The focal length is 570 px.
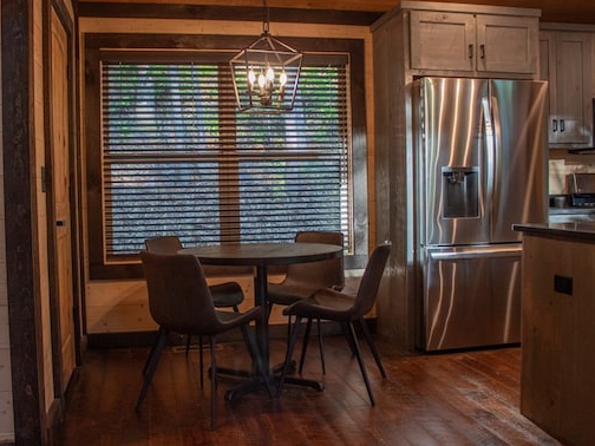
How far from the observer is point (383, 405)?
286 centimetres

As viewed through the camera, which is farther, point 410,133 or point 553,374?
point 410,133

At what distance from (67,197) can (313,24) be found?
2.19m

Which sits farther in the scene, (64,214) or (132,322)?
(132,322)

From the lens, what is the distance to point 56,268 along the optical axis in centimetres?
257

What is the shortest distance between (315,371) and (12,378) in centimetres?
179

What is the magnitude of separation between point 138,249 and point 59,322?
1403mm

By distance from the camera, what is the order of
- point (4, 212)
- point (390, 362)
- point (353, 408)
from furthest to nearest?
point (390, 362) > point (353, 408) > point (4, 212)

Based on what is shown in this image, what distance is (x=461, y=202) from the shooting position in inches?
152

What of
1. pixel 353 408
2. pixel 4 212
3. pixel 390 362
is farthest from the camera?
pixel 390 362

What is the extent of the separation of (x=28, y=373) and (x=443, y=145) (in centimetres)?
280

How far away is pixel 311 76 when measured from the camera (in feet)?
13.9

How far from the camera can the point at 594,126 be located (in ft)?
15.2

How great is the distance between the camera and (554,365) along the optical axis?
2.36 m

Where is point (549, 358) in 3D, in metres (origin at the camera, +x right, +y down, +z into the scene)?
(1.03, 0.55, 2.39)

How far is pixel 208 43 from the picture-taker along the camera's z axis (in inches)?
159

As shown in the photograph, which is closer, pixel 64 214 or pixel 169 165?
pixel 64 214

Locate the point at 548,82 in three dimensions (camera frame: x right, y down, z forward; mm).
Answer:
(1880, -1060, 4343)

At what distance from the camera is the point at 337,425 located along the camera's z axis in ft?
8.59

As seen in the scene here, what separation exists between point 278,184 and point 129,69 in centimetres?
135

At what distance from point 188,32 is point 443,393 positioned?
2.91 metres

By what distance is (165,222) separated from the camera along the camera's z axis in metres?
4.05

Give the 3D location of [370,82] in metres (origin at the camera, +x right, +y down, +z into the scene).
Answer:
(0.55, -1.07, 4.32)
